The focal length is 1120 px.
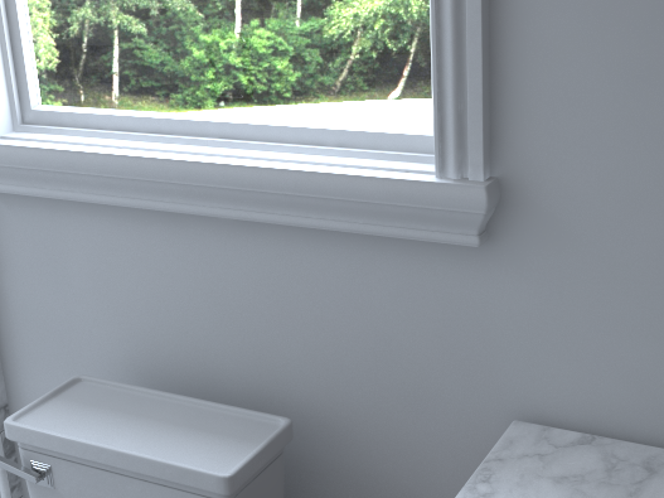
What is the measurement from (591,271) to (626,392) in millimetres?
183

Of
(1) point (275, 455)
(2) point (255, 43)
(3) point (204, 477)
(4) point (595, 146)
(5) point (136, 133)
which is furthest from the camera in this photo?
(2) point (255, 43)

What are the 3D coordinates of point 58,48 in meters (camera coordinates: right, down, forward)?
(-3.35, -2.45, 13.57)

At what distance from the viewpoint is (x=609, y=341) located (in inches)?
61.7

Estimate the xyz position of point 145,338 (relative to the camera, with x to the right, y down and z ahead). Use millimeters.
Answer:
(-333, 160, 1986)

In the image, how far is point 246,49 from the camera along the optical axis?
13635 millimetres

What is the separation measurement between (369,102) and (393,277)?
3.83 feet

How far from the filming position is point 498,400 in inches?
66.2

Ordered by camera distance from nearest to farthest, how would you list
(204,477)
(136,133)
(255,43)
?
(204,477)
(136,133)
(255,43)

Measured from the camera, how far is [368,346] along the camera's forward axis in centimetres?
176

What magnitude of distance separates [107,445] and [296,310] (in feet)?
1.20

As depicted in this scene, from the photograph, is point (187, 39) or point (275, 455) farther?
point (187, 39)

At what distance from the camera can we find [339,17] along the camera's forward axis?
13.5 meters

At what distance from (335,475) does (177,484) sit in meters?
0.31

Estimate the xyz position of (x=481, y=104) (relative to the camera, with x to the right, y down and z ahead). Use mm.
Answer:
(202, -196, 1515)

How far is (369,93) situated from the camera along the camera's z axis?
13.6m

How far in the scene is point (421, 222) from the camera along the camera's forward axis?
5.29ft

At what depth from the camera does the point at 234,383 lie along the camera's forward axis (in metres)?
1.92

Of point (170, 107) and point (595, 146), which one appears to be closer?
point (595, 146)

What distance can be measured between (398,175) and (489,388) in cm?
35

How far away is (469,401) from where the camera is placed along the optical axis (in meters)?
1.71

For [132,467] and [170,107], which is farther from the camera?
[170,107]

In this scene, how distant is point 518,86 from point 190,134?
587 millimetres
